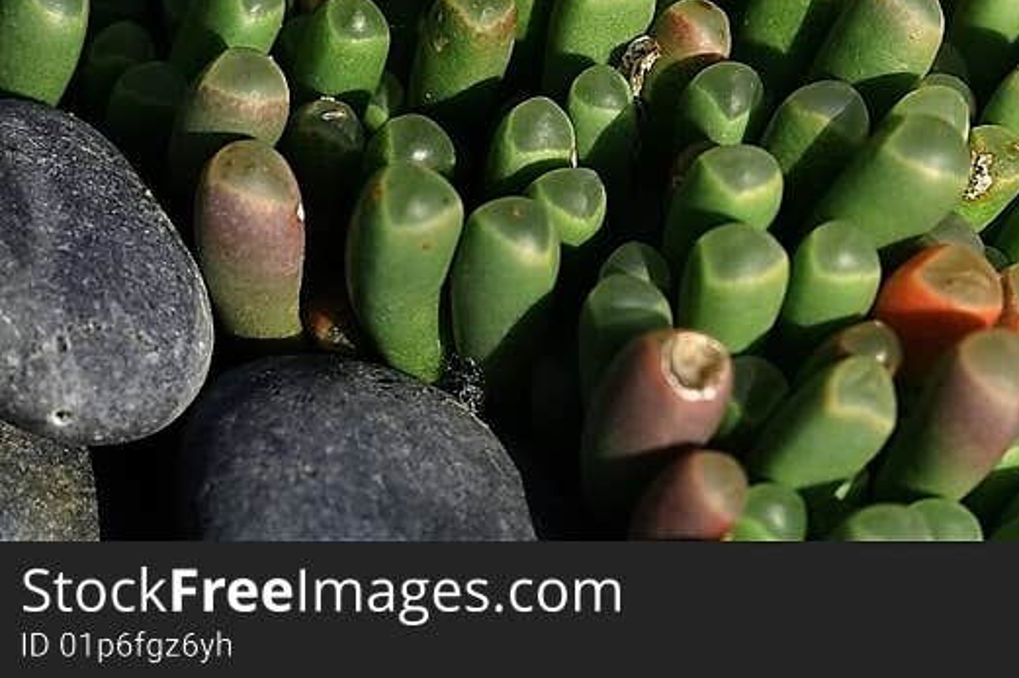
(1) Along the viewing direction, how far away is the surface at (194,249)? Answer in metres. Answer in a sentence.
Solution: The distance between the lens and the surface at (194,249) is 0.286m.
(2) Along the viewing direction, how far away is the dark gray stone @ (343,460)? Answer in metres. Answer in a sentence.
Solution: The distance between the lens and the dark gray stone @ (343,460) is 0.271m.
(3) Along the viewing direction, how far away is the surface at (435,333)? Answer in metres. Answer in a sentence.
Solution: The distance between the lens and the surface at (435,333) is 0.286m.
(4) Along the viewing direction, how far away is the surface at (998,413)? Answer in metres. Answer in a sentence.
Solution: The distance between the lens and the surface at (998,413) is 0.268m.
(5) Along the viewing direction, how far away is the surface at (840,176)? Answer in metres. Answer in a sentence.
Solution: The distance between the lens and the surface at (840,176) is 0.283m.
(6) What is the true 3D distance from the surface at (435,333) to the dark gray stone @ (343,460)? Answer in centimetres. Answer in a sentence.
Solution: The direct distance between the surface at (435,333) and the dark gray stone @ (343,460) works out to 1.9cm.
